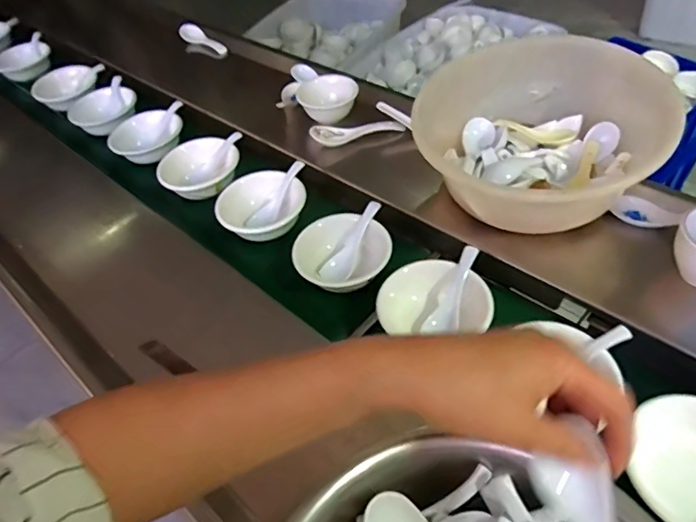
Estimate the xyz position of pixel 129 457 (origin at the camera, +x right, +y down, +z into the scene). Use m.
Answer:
(-0.115, 0.103, 0.272)

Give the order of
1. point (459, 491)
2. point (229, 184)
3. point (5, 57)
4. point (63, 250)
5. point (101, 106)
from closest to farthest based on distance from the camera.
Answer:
point (459, 491)
point (229, 184)
point (101, 106)
point (5, 57)
point (63, 250)

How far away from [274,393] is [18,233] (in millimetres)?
1294

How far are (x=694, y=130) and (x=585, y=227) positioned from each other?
4.285 feet

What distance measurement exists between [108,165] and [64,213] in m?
0.41

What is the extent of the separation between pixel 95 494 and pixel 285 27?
2359mm

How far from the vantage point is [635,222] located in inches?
22.49

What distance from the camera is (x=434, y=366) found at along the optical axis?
25.4 cm

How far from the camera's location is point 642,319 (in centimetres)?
56.0

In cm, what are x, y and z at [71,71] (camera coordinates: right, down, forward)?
(-54.3, -37.0, 101.6)

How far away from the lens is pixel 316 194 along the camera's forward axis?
0.67 metres

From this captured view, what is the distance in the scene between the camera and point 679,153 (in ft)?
5.27

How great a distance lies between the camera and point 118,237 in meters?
1.44

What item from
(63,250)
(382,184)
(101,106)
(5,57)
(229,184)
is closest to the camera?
(229,184)

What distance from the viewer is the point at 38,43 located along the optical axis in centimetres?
115.9

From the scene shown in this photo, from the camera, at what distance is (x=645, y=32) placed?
2.41 meters

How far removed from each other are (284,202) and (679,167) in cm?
147.1

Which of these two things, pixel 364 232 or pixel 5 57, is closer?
pixel 364 232

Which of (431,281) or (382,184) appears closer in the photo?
(431,281)

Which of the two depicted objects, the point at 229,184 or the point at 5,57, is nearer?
the point at 229,184

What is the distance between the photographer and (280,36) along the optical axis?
2.34 m

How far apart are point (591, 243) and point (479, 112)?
0.22 meters

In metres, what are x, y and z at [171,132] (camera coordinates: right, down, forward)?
(-0.290, -0.212, 0.854)
